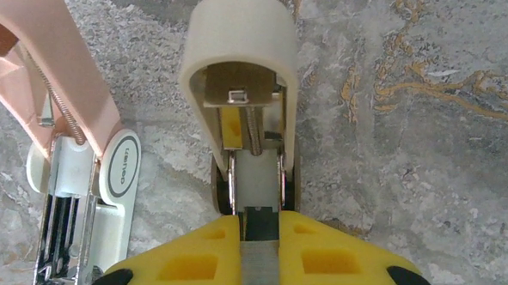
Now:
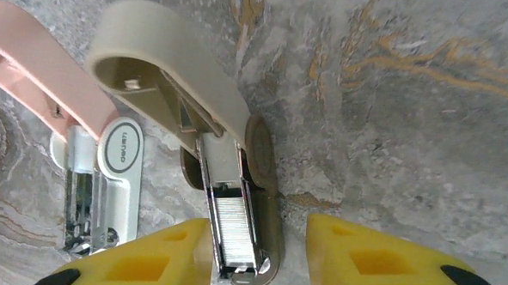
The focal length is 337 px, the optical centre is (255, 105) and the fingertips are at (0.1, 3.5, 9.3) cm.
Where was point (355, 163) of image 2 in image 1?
[386, 188]
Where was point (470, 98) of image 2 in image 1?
[494, 127]
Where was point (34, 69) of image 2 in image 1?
[51, 60]
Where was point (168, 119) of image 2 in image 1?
[216, 135]
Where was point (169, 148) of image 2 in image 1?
[174, 168]
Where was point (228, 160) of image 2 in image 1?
[264, 182]
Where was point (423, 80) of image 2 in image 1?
[452, 107]
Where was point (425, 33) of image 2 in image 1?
[454, 63]
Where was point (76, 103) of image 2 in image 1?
[86, 108]
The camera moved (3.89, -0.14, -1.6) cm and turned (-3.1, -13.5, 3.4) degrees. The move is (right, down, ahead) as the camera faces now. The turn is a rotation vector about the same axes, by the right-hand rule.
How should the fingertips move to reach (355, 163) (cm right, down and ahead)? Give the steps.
In image 1: (386, 188)
Lens distortion: small
Without the rotation = (386, 188) rotated by (3.1, 13.5, -3.4) degrees = (491, 167)
Shift in x = 491 − 355 = 136 px
Pixels from centre = 491 − 255 = 236 px
Depth = (focal length × move right − pixels from centre × move ahead) / shift = (337 × 3.89 − 236 × (-1.6)) / 136 = (1310.93 − (-377.6)) / 136 = 1688.53 / 136 = 12.4 cm
Right of the camera = (x − centre x) × depth / focal length = (355 − 255) × 12.4 / 337 = 3.7 cm
Down from the camera = (y − centre y) × depth / focal length = (163 − 105) × 12.4 / 337 = 2.1 cm
Offset = (right, down, depth) − fingertips = (3.7, 2.1, 12.4) − (0.1, 3.5, 9.3) = (3.6, -1.4, 3.1) cm
Between the fingers? no
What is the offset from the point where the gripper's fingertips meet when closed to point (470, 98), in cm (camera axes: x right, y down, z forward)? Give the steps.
In image 1: (494, 127)
Lens distortion: small
Without the rotation = (494, 127) rotated by (3.1, 13.5, -3.4) degrees = (641, 91)
Shift in x = 641 − 470 = 171 px
Pixels from centre = 641 − 255 = 386 px
Depth = (focal length × move right − pixels from centre × move ahead) / shift = (337 × 3.89 − 386 × (-1.6)) / 171 = (1310.93 − (-617.6)) / 171 = 1928.53 / 171 = 11.3 cm
Right of the camera = (x − centre x) × depth / focal length = (470 − 255) × 11.3 / 337 = 7.2 cm
Down from the camera = (y − centre y) × depth / focal length = (98 − 105) × 11.3 / 337 = -0.2 cm
Offset = (right, down, depth) − fingertips = (7.2, -0.2, 11.3) − (0.1, 3.5, 9.3) = (7.1, -3.7, 2.0) cm
Between the fingers? no
